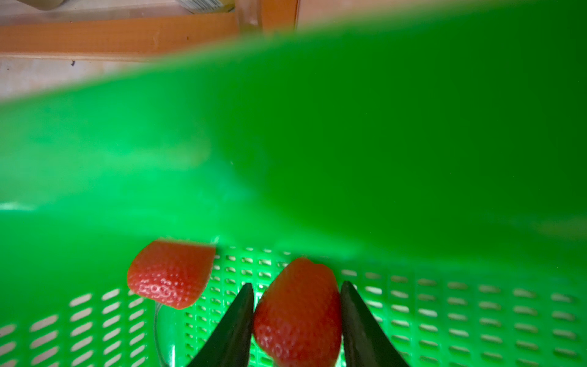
i need the depth for the spot at pixel [373, 295]
103 mm

Tell me how far into the scene the spot at pixel [145, 48] sits, measured from the camera.
112 mm

What's the distance to the spot at pixel [134, 256] from the camera position?
126 mm

i need the depth for the spot at pixel [158, 340]
141 mm

What's the depth to the spot at pixel [366, 266]?
104 mm

What's the distance to the spot at pixel [422, 335] from the camera position?
97 mm

how far the spot at pixel [158, 340] from the spot at pixel [445, 318]
175 mm

